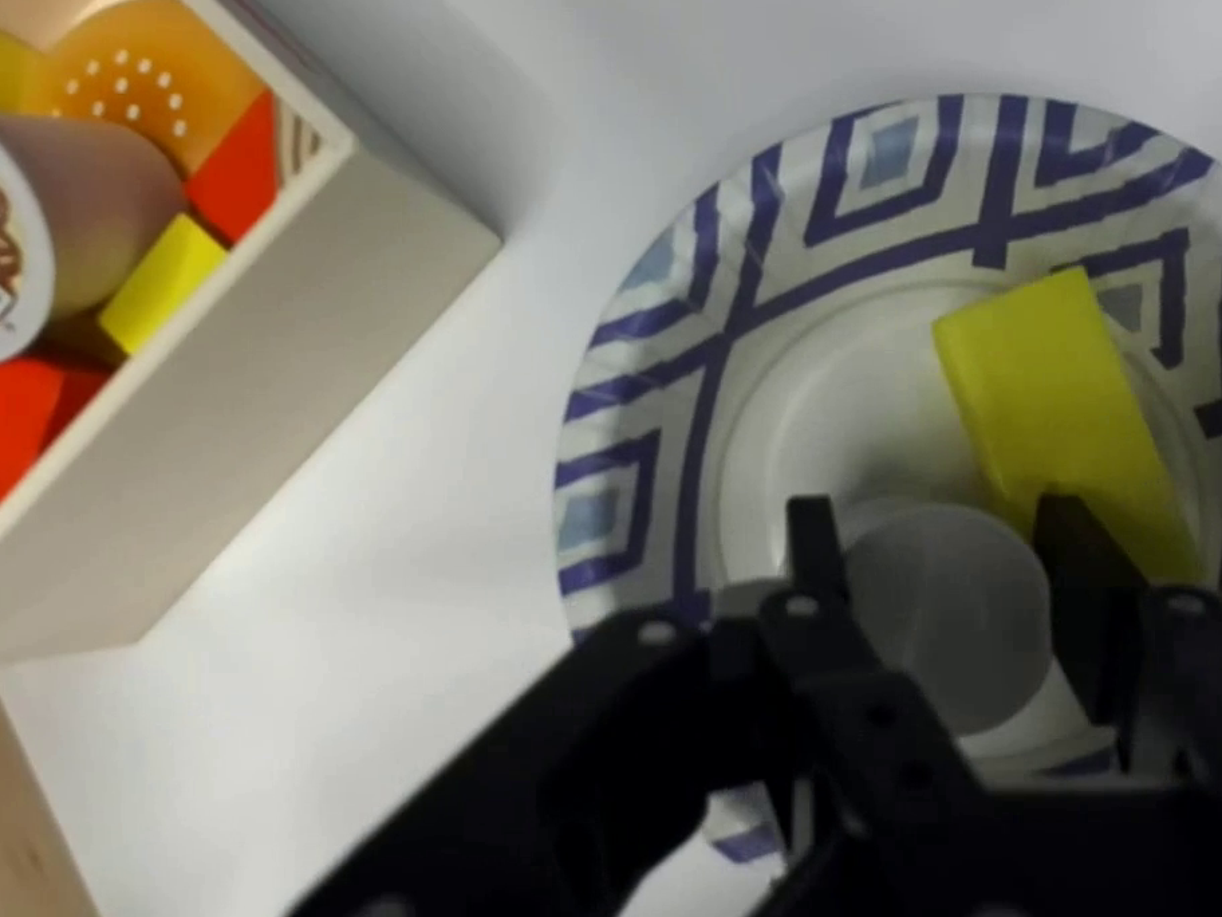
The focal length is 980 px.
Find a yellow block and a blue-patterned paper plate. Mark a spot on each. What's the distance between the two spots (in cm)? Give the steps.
Yellow block: at (1033, 369), depth: about 17.4 cm
Blue-patterned paper plate: at (914, 208), depth: about 18.3 cm
Offset in the image plane: about 3.6 cm
Depth offset = 18.3 - 17.4 = 0.9 cm
Total distance = sqrt(offset in the image plane^2 + depth offset^2) = sqrt(3.6^2 + 0.9^2) = 3.7 cm
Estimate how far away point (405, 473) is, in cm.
22.5
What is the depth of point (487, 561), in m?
0.221
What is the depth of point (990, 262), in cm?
19.0
